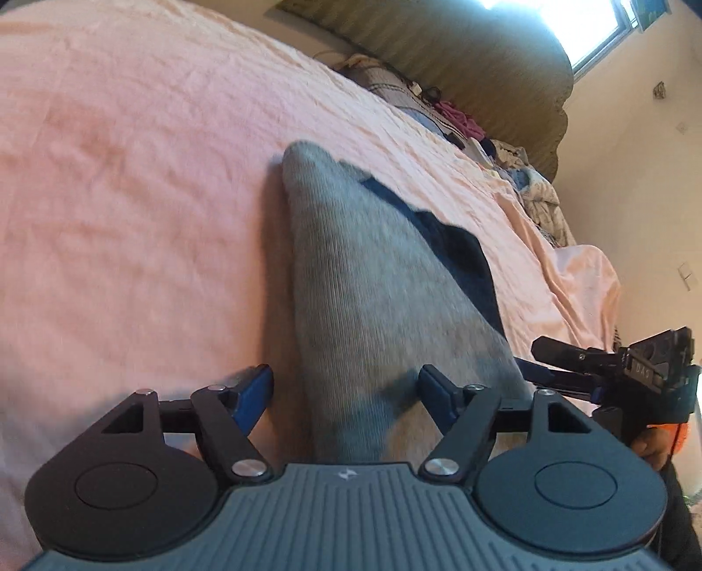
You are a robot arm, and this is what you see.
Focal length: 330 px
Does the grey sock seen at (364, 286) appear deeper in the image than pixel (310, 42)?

No.

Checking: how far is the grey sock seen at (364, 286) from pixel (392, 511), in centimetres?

12.9 centimetres.

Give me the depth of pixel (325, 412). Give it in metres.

0.129 metres.

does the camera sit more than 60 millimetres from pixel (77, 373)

Yes.

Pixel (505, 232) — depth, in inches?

23.0 inches.

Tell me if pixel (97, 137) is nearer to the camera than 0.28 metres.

Yes.

